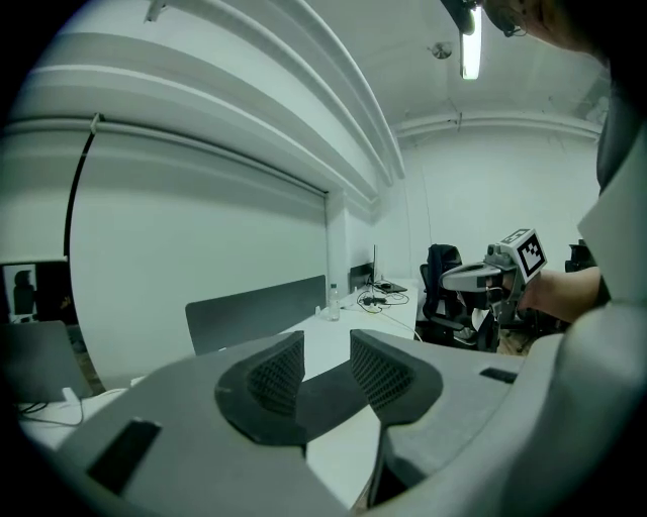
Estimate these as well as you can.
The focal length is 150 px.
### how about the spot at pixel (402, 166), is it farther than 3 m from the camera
No.

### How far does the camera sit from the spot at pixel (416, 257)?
Looks like 2.00 m.

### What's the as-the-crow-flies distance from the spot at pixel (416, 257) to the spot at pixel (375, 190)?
They're about 1.13 m apart.

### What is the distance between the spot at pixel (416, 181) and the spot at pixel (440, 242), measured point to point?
roughly 0.96 m

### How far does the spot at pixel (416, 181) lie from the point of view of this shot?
I'd estimate 1.93 m.

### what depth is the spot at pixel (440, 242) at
Its depth is about 1.80 m.

